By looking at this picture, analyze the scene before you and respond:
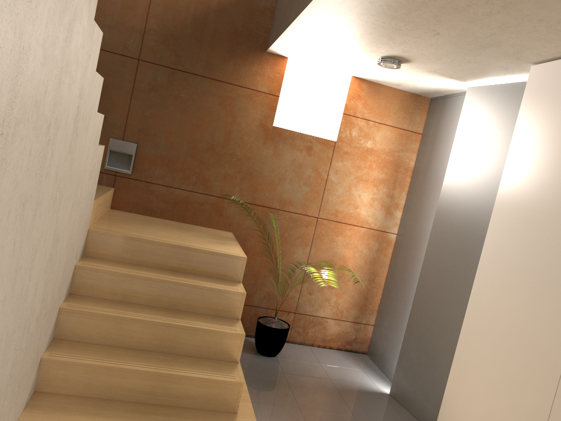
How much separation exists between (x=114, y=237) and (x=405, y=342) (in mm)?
2354

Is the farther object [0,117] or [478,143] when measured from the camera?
[478,143]

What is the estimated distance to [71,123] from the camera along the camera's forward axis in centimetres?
204

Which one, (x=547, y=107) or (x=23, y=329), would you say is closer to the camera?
(x=23, y=329)

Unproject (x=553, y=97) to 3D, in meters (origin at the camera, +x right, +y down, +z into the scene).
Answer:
(1.52, -0.63, 2.70)

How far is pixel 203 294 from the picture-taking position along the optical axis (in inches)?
121

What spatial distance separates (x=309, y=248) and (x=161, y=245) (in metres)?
1.65

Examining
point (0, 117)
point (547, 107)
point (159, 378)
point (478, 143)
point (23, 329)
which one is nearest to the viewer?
point (0, 117)

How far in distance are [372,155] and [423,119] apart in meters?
0.60

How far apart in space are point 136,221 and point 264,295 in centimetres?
138

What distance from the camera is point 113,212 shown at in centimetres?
395

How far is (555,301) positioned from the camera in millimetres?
2405

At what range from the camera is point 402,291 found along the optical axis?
4320mm

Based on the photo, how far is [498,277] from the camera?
284cm

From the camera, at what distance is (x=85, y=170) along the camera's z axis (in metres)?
2.59

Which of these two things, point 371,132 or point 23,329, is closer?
point 23,329

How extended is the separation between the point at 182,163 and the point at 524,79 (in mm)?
2680

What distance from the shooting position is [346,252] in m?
4.57

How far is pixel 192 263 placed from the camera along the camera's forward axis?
3.28 m

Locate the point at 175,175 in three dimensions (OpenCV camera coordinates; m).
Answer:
(-0.90, -0.30, 4.16)

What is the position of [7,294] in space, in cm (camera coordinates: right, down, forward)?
(-92, 28, 163)

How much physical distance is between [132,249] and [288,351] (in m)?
1.86

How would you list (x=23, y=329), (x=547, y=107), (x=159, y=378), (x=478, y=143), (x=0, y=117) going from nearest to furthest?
(x=0, y=117), (x=23, y=329), (x=159, y=378), (x=547, y=107), (x=478, y=143)
